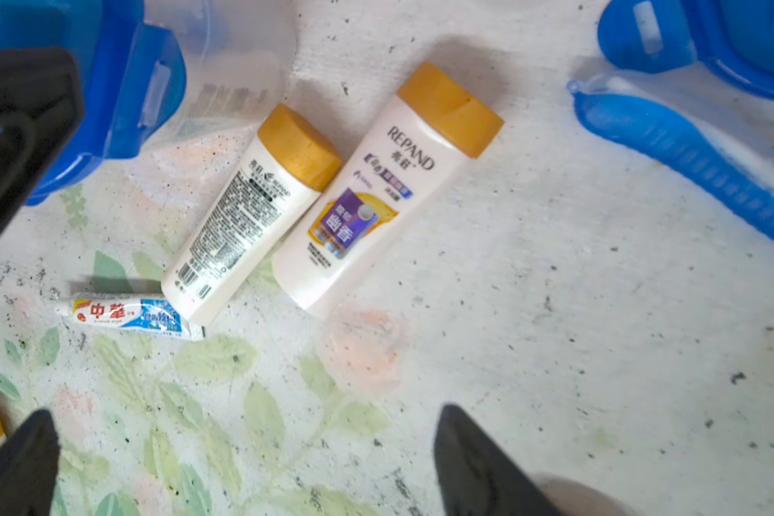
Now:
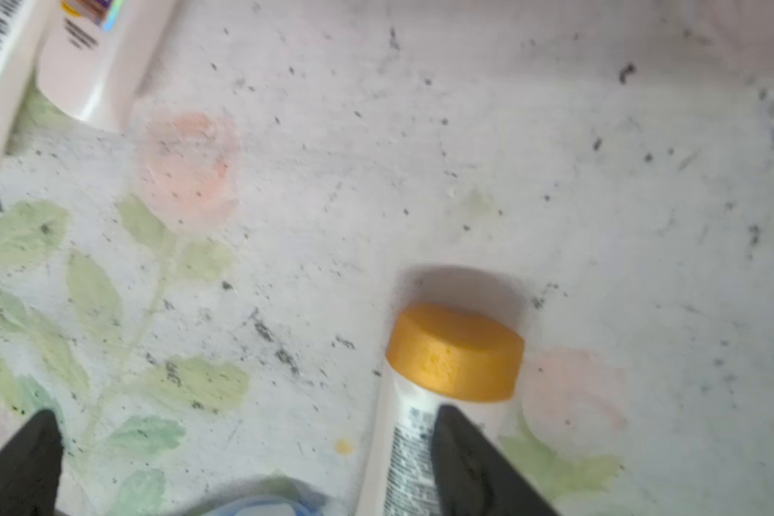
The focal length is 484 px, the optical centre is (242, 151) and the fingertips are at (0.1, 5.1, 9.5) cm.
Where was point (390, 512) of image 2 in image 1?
out of view
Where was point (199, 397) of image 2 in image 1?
out of view
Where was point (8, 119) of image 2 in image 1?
[238, 284]
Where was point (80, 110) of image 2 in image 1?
[304, 301]
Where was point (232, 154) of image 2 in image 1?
[402, 347]
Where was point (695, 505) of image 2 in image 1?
out of view
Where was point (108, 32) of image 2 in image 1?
[341, 261]
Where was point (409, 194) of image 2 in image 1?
[545, 417]
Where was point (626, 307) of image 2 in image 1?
out of view
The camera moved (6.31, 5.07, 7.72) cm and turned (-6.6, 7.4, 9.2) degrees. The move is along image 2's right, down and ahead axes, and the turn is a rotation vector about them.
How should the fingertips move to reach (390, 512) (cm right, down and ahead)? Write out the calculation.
Same point in image 1: out of view, so can't triangulate
Depth by eye ≈ 18.0 cm
Right of the camera ≈ 5.5 cm
Down from the camera ≈ 12.5 cm
Offset = (right, down, depth) - fingertips = (5.5, 12.5, 18.0) - (0.1, 5.1, 9.5) = (5.4, 7.4, 8.5) cm
Between the fingers? no
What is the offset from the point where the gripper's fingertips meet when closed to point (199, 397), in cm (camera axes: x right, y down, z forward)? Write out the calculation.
Same point in image 1: out of view, so can't triangulate
Depth by eye ≈ 22.2 cm
Right of the camera ≈ -2.0 cm
Down from the camera ≈ 10.5 cm
Offset = (right, down, depth) - fingertips = (-2.0, 10.5, 22.2) - (0.1, 5.1, 9.5) = (-2.1, 5.4, 12.7) cm
Between the fingers? no
